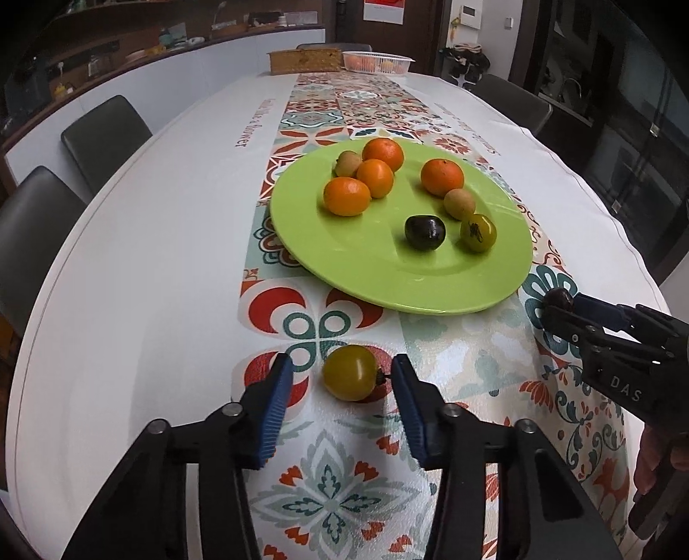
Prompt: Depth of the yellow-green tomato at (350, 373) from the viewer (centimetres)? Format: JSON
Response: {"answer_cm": 11.8}

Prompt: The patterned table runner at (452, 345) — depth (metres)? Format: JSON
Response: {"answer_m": 0.150}

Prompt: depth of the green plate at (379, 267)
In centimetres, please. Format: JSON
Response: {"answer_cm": 16.7}

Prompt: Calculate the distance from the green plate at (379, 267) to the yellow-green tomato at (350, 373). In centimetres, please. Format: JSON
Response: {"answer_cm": 7.4}

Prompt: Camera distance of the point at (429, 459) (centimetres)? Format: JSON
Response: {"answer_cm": 6.4}

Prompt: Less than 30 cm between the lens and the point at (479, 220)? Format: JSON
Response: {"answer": true}

